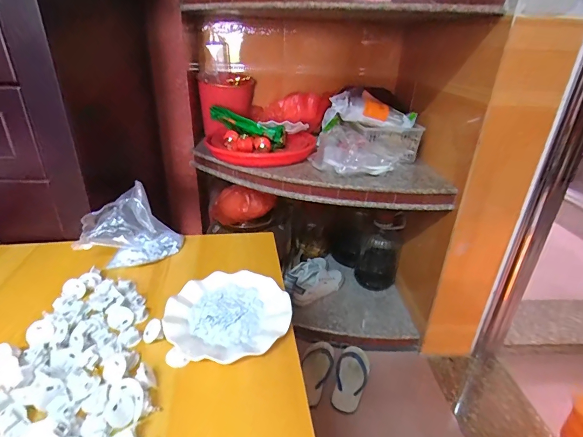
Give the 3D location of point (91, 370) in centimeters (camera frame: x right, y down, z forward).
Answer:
(-25.1, 19.0, 44.3)

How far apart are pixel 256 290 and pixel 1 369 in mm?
342

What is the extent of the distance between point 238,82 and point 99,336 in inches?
41.29

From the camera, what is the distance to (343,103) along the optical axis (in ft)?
3.584

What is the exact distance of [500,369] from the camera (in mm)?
1175

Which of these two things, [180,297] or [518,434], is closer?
[180,297]

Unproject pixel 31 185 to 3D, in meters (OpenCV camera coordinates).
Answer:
(-0.504, -0.063, 0.684)

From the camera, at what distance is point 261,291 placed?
1.925ft

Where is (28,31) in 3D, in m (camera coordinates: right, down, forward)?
(-0.418, -0.298, 0.561)

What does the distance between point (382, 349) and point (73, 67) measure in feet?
4.516

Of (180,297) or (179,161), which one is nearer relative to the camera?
(180,297)

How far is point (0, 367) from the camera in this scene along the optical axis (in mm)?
433

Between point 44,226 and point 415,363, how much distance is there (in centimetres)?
111.1

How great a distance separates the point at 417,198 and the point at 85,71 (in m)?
1.111

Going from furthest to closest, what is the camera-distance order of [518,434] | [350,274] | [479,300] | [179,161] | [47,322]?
[350,274], [179,161], [479,300], [518,434], [47,322]

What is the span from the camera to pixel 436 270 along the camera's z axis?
4.440 feet

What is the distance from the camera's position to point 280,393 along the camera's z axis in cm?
43.6

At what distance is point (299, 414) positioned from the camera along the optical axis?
0.413 m

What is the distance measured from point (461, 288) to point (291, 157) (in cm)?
72.8

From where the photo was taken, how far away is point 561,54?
2.550 ft

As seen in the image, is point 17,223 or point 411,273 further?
point 411,273

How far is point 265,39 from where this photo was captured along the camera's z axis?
1359 millimetres

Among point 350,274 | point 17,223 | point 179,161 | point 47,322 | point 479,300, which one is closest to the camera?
point 47,322
